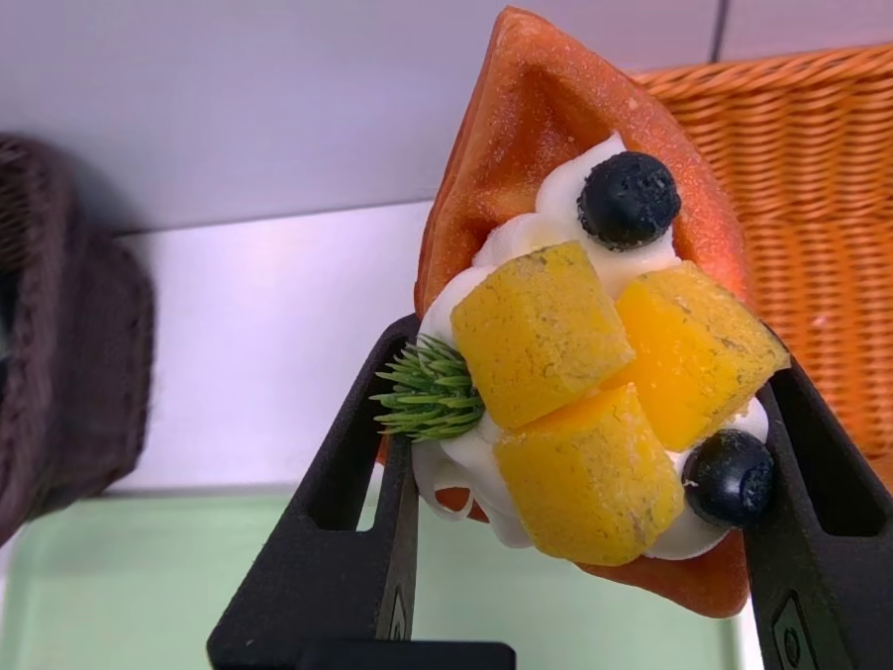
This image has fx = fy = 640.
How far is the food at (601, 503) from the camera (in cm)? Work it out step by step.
True span ~ 2.3 cm
Opposite edges: (561, 409), (626, 561)
Span in the image = sqrt((626 - 561)**2 + (561 - 409)**2) = 165 px
Depth = focal length * true span / span in the image = 640 * 2.3 / 165 = 8.9 cm
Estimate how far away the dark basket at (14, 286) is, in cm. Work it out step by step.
True span ~ 18.1 cm
Opposite edges: (14, 138), (14, 532)
Span in the image = 532 - 138 = 394 px
Depth = focal length * true span / span in the image = 640 * 18.1 / 394 = 29.4 cm
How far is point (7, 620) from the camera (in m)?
0.36
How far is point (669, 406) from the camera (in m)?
0.09
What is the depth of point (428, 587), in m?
0.32
